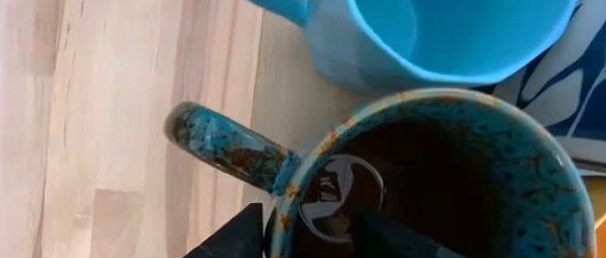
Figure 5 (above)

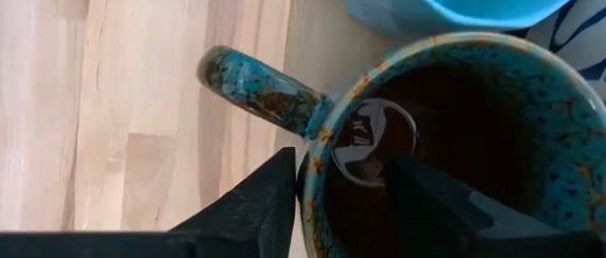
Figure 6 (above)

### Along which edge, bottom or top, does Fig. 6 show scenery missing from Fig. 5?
bottom

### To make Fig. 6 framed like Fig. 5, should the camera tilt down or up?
up

